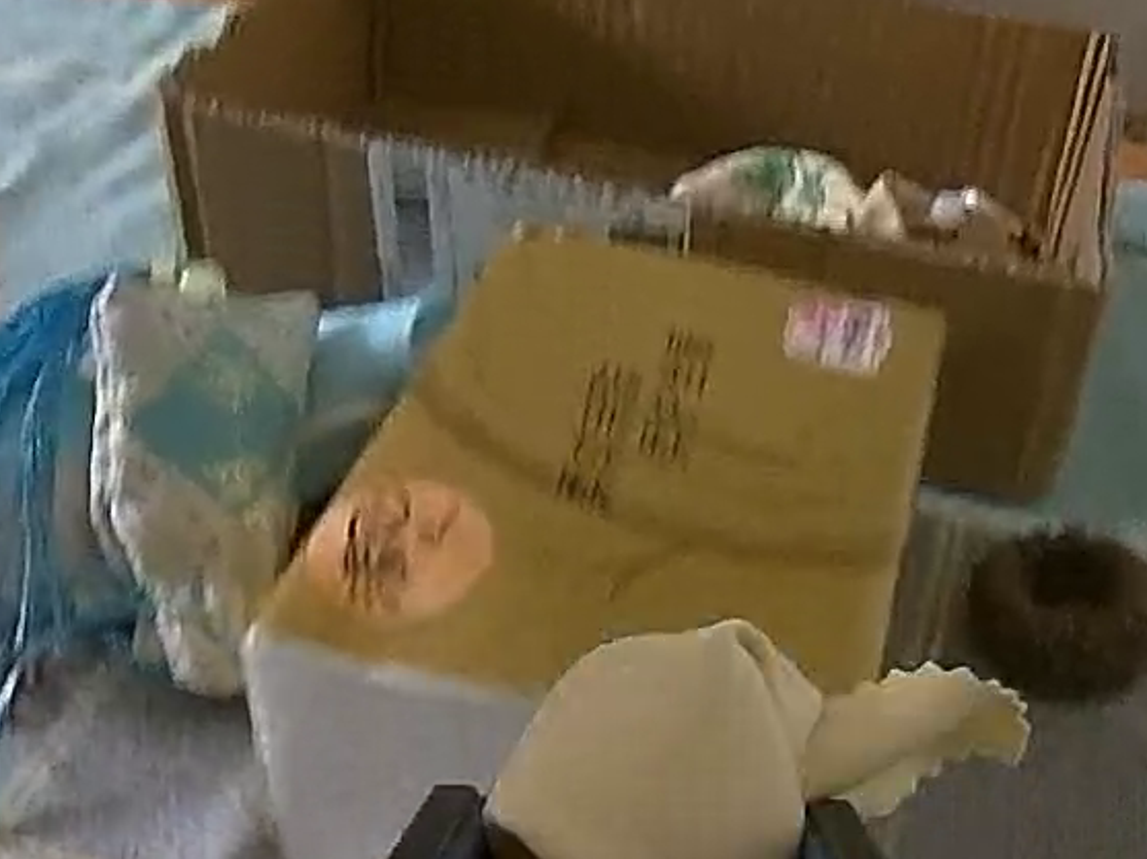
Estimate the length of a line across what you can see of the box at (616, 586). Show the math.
Real size ~ 9.3 cm
Edges: (315, 526), (884, 641)
Size in the image = sqrt((884 - 315)**2 + (641 - 526)**2) = 581 px
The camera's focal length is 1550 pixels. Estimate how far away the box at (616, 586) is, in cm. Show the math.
Distance = focal length * real size / size in the image = 1550 * 9.3 / 581 = 24.8 cm
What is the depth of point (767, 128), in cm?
45.4
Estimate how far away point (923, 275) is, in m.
0.323
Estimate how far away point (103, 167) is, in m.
0.459
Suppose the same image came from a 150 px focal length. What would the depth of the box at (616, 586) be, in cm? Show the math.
Distance = focal length * real size / size in the image = 150 * 9.3 / 581 = 2.4 cm
